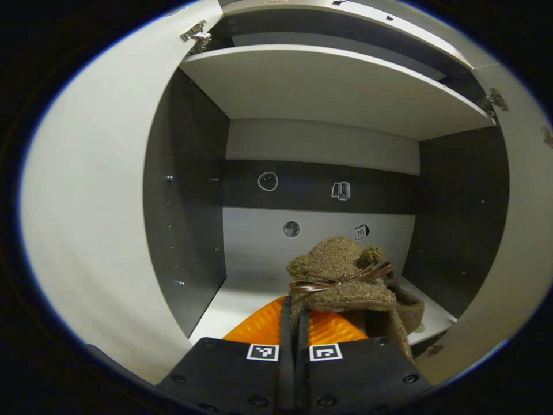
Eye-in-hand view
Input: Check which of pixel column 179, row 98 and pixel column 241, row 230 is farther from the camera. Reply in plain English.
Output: In this photo, of pixel column 179, row 98 and pixel column 241, row 230, the more distant one is pixel column 241, row 230.
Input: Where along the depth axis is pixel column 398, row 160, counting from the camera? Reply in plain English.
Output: The photo places pixel column 398, row 160 at a depth of 368mm.
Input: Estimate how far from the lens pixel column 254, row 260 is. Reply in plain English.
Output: The range from the camera to pixel column 254, row 260 is 437mm.
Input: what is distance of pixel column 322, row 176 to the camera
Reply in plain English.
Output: In camera coordinates, pixel column 322, row 176 has a depth of 391mm.
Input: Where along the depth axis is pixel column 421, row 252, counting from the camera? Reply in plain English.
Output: The camera depth at pixel column 421, row 252 is 342mm.
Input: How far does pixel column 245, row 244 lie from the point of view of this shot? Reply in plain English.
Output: Pixel column 245, row 244 sits 432mm from the camera.
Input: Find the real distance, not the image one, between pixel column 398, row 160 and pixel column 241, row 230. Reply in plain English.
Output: The actual distance between pixel column 398, row 160 and pixel column 241, row 230 is close to 434mm.
